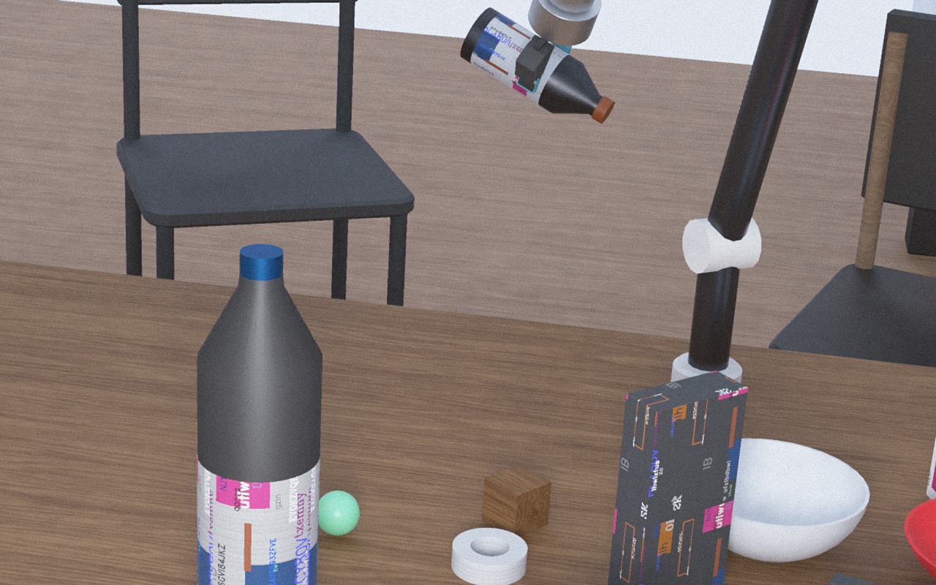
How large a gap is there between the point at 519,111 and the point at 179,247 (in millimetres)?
1499

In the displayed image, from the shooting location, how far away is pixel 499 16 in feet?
6.711

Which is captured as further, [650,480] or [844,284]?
[844,284]

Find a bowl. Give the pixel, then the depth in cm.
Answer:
(793, 499), 154.5 cm

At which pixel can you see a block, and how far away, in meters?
(516, 500), 1.472 meters

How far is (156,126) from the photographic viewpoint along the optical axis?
474.4cm

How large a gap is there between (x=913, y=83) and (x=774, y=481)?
115.2 cm

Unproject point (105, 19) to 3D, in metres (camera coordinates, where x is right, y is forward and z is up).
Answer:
(-1.214, 5.871, 0.915)

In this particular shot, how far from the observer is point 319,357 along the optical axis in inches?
48.53

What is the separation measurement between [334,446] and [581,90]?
0.602 m

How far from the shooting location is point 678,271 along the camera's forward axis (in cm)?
391.4

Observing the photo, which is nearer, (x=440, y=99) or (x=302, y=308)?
(x=302, y=308)

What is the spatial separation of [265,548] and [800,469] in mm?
535

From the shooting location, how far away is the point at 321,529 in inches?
58.27

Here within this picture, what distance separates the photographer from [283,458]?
4.011 feet

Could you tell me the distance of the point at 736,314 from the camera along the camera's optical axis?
12.122 ft

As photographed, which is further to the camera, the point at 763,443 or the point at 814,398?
the point at 814,398

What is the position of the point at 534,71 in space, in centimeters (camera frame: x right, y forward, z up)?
(7.4, 195.7, 24.7)

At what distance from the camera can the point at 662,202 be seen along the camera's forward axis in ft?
14.325
